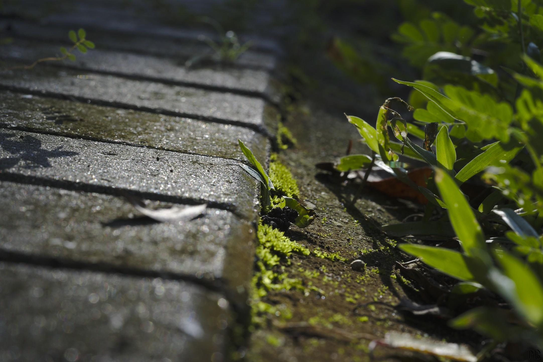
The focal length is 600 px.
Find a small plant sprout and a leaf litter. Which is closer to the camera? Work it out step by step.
Small plant sprout: at (65, 51), depth ≈ 51.5 cm
Leaf litter: at (167, 212), depth ≈ 35.0 cm
Comparison: 35.0 < 51.5
Closer to the camera: leaf litter
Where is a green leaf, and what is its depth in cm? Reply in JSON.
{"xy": [460, 213], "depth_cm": 32.8}
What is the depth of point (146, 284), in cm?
29.7
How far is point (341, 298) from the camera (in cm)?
34.3
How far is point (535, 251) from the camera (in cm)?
31.0
